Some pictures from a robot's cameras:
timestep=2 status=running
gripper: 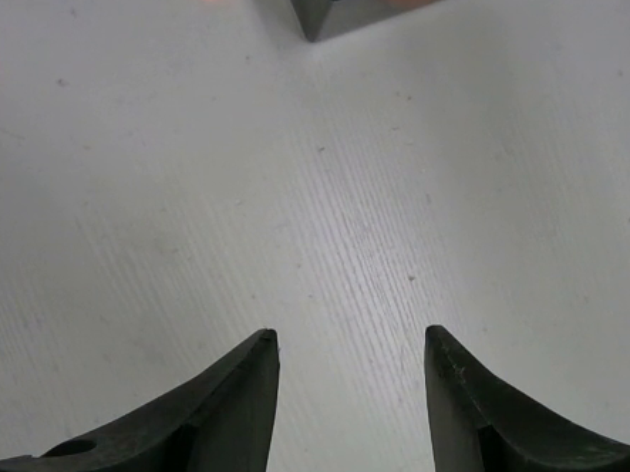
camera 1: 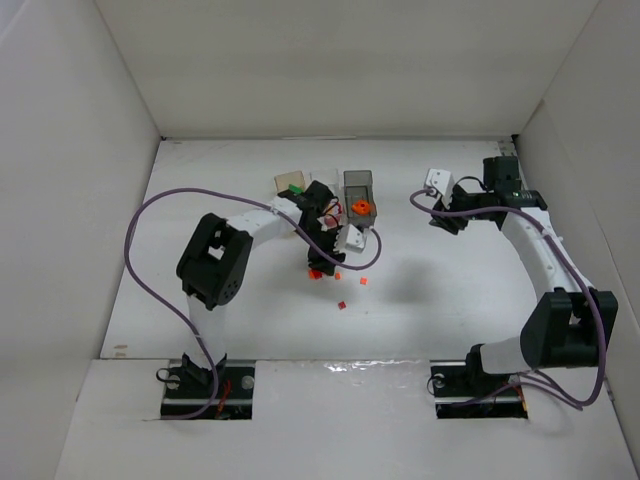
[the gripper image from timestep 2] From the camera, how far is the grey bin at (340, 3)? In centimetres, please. 25.3 centimetres.
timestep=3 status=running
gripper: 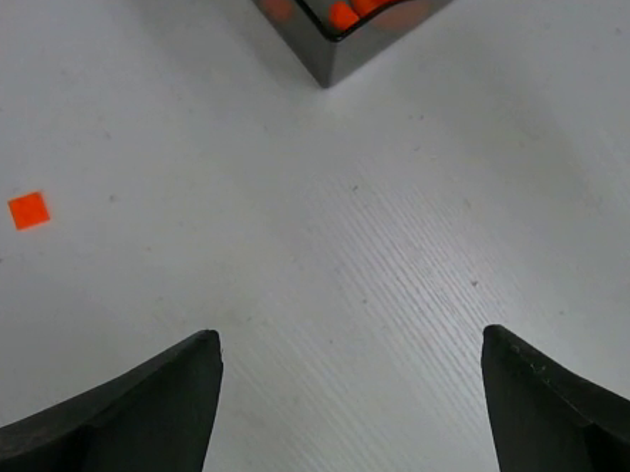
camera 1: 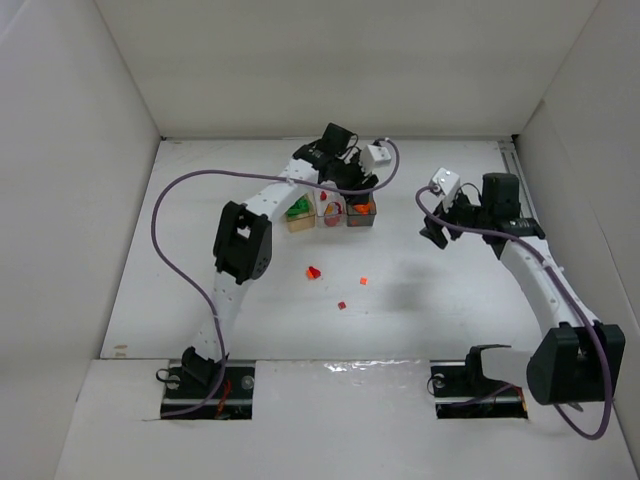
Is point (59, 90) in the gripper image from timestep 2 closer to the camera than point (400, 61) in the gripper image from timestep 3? Yes.
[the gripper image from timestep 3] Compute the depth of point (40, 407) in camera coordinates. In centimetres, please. 29.3 centimetres.
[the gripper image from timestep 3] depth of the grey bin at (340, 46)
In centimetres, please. 27.4 centimetres.
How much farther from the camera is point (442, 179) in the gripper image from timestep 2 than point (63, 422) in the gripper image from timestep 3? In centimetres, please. 23.2 centimetres.
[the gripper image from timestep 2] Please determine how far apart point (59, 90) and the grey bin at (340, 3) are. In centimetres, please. 14.3 centimetres.
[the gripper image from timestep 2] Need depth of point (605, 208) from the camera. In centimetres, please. 33.9 centimetres.
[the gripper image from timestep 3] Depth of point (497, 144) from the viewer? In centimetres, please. 33.0 centimetres.
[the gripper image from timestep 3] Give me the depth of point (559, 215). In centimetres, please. 32.4 centimetres.
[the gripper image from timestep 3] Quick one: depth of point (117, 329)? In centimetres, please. 30.1 centimetres.
